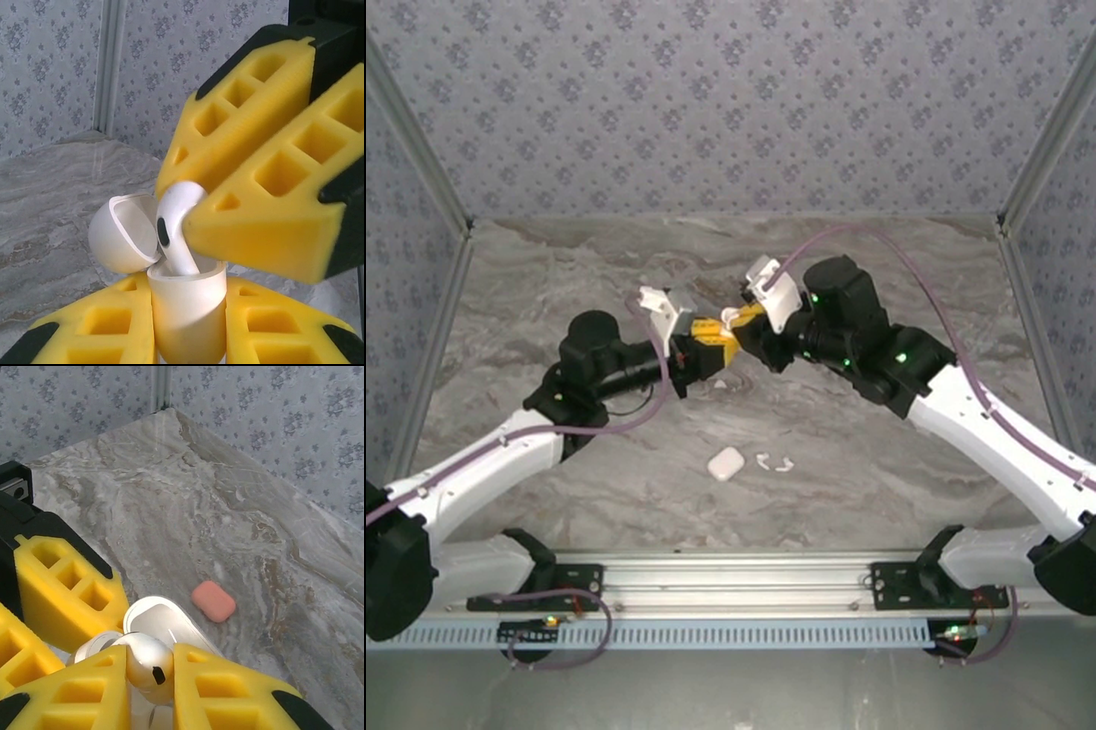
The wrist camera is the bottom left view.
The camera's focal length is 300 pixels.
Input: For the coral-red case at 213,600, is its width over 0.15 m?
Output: nope
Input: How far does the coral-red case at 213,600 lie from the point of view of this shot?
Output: 16.2 in
